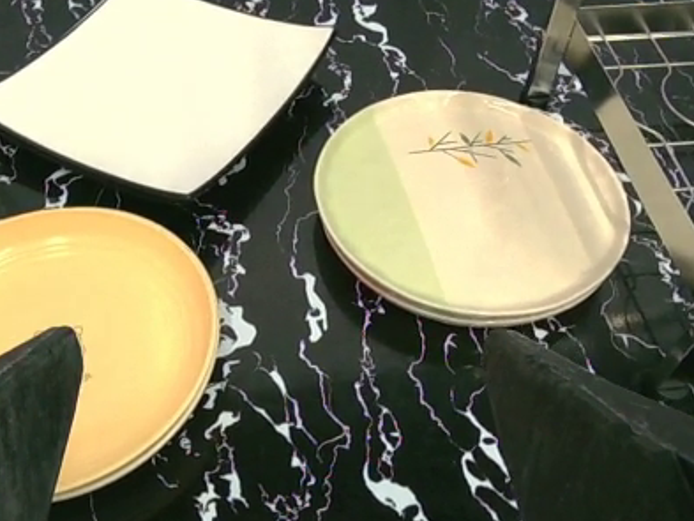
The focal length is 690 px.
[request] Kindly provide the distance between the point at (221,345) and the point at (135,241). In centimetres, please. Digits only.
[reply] 8.9
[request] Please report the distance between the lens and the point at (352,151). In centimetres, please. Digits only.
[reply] 49.9
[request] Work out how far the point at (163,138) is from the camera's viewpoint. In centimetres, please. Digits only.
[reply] 49.1
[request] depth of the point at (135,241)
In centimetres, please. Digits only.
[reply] 43.7
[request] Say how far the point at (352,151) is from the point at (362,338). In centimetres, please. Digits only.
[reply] 14.4
